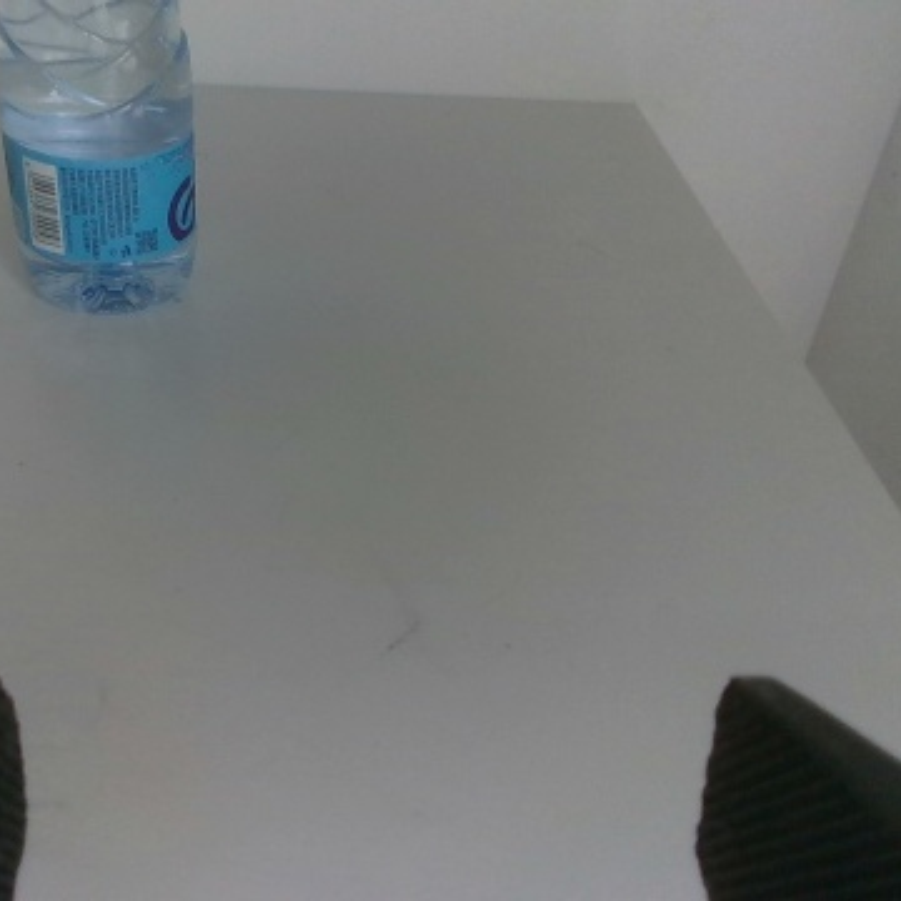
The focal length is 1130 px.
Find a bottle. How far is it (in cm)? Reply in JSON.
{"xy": [91, 53], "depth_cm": 36.5}
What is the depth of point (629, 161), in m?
0.57
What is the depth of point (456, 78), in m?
0.61
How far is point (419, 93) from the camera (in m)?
0.61
